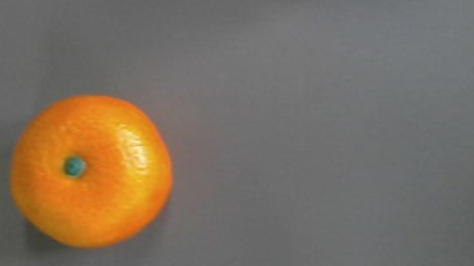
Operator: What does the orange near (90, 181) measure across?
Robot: About 2.7 in
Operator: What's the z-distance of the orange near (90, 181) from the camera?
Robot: About 10.3 in
